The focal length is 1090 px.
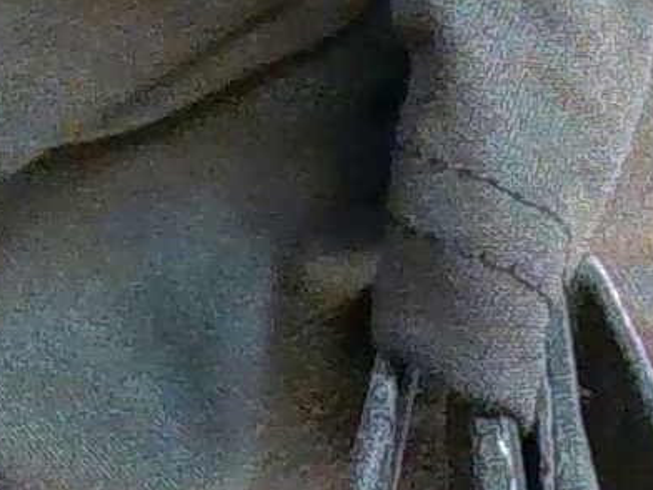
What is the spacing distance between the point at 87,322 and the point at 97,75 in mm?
28

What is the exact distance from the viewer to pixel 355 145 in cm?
13.6

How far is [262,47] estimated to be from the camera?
13.2cm

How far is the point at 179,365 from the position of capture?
0.416ft

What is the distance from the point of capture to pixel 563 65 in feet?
0.395

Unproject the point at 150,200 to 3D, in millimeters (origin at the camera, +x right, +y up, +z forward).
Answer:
(-21, 5, 131)

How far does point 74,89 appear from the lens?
0.400 feet

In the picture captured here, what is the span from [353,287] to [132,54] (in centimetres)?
3.7

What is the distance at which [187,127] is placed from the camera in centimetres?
13.3

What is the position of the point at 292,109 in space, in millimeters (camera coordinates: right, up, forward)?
(-4, 17, 135)

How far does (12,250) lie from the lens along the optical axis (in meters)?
0.126

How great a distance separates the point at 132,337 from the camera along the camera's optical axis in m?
0.126

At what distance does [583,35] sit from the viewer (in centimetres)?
12.2

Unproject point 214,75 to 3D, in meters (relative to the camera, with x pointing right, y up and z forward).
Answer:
(-0.013, 0.020, 0.131)
